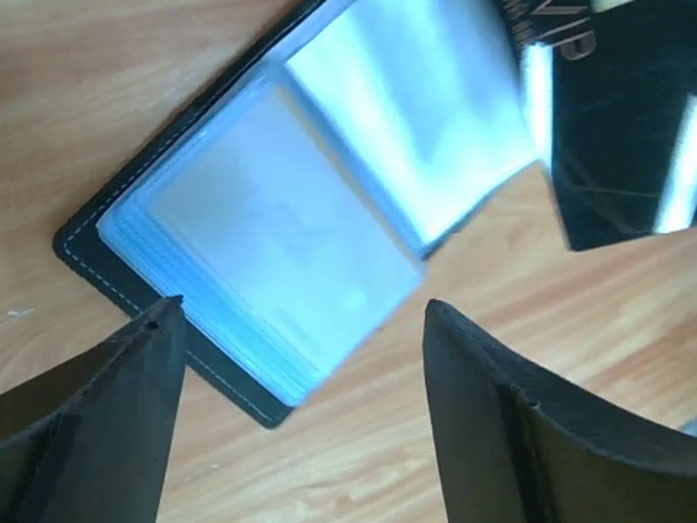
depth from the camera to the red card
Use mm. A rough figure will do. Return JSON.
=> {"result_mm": null}
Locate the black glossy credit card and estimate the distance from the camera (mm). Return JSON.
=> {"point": [648, 72], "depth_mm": 160}
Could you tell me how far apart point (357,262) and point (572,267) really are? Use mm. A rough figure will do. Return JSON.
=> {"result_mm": 121}
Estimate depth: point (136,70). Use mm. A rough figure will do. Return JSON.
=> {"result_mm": 173}
